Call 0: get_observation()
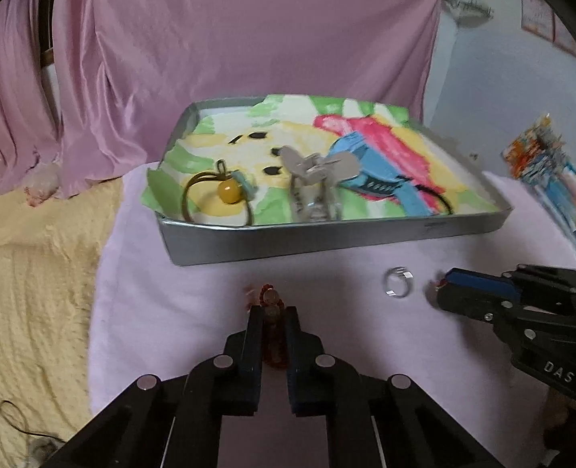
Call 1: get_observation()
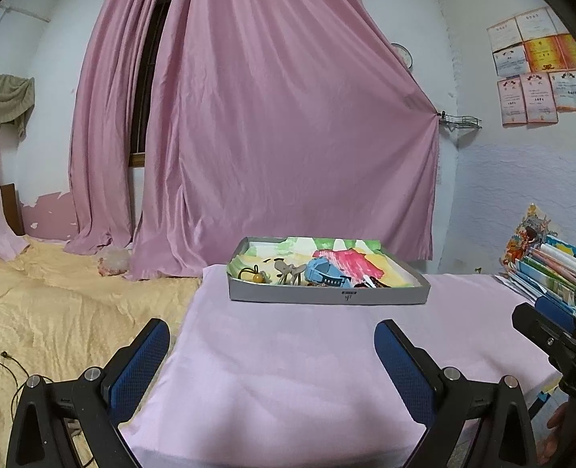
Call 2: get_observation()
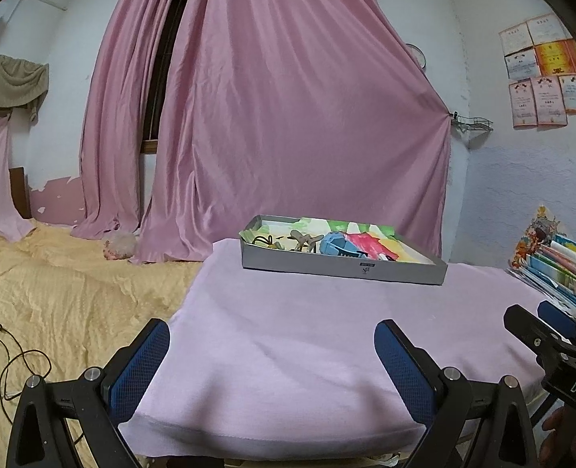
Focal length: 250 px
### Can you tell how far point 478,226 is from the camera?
About 116.4 cm.

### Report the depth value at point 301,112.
About 110.4 cm.

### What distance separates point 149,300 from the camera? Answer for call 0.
About 12.4 cm.

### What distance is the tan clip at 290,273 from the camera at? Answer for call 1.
About 37.5 cm.

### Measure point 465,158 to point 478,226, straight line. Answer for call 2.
About 44.7 cm.

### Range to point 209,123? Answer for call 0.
About 27.9 cm.

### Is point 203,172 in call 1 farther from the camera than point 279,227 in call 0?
Yes.

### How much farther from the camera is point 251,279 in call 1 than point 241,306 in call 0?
28.4 cm.

